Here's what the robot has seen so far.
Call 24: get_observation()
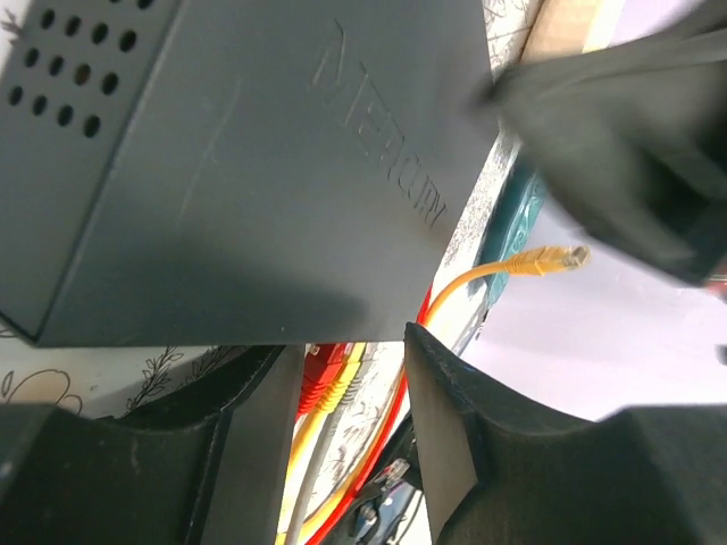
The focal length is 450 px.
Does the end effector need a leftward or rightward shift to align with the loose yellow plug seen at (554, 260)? Right
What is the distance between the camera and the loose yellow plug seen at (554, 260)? Roughly 8 in
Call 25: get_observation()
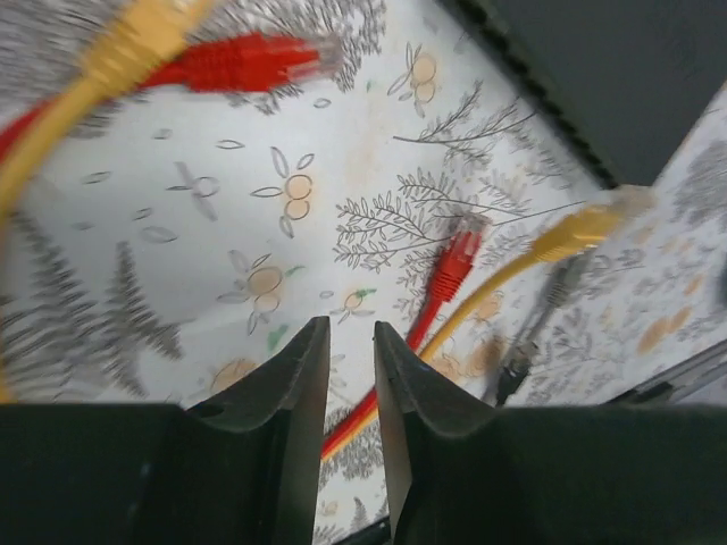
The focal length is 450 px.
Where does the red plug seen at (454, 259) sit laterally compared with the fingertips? Right 2 in
